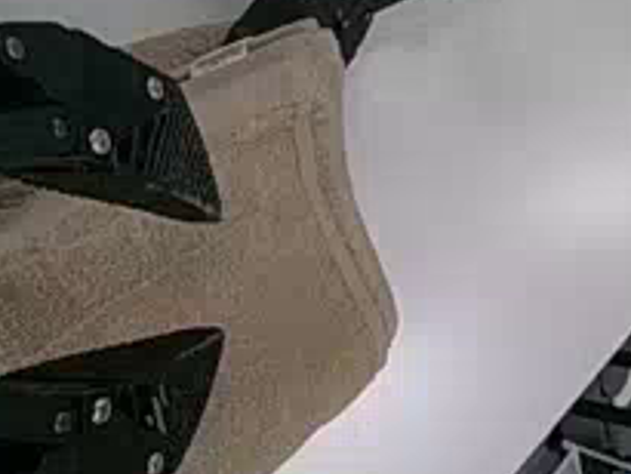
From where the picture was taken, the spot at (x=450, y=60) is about 18.2 inches away.
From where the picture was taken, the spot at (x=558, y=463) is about 86.1 inches away.
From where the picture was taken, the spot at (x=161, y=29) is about 13.2 inches away.
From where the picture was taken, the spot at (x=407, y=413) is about 17.7 inches away.
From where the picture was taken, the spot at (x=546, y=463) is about 84.8 inches away.
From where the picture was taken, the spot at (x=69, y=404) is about 6.0 inches away.
